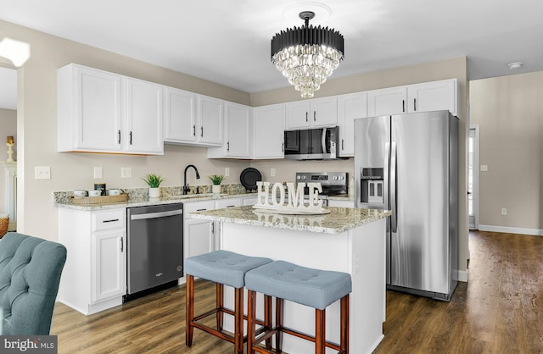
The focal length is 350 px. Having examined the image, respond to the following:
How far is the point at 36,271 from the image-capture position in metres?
1.09

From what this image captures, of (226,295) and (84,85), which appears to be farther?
(84,85)

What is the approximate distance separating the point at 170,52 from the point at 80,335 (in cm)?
272

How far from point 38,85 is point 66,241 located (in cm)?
141

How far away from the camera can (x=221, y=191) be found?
4.91 meters

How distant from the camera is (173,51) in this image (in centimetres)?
362

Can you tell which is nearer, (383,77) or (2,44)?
(2,44)

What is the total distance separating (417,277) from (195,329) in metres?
2.10

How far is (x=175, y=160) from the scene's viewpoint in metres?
4.34

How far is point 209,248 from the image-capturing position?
3.92 metres

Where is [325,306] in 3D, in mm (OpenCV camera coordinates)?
(265, 640, 1717)

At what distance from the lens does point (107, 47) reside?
11.5 ft

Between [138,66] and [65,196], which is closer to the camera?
[65,196]

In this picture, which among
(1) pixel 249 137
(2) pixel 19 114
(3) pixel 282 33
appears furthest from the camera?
(1) pixel 249 137

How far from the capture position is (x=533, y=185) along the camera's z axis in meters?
6.37

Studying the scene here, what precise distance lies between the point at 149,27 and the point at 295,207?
2.04 meters

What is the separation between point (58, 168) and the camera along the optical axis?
3238 mm

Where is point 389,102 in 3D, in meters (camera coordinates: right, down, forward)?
(1.35, -0.85, 3.98)

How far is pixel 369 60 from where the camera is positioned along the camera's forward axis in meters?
3.92

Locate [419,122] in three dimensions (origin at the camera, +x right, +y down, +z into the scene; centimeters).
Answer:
(140, -52, 329)

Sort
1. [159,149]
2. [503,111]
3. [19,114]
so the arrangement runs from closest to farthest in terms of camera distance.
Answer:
[19,114], [159,149], [503,111]

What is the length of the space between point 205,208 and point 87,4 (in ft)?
7.15

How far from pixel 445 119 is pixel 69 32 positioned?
3.48 metres
